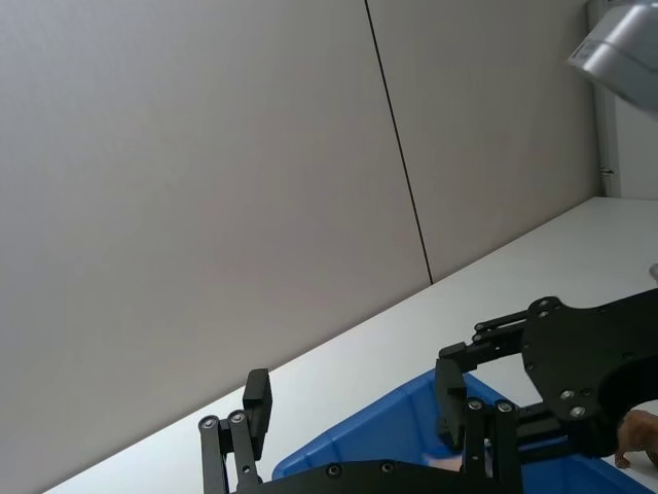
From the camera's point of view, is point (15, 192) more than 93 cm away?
nope
